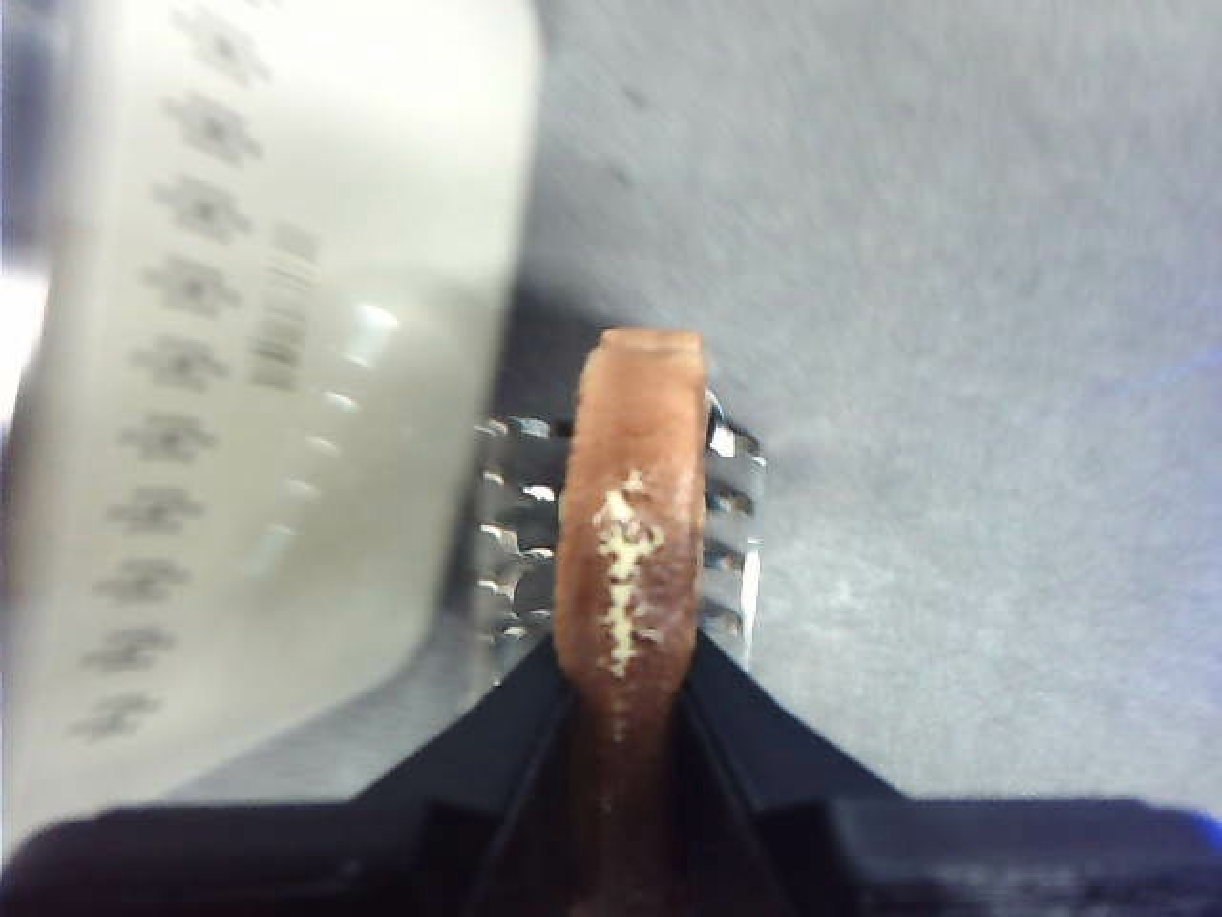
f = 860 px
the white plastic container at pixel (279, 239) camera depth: 6.8 inches.
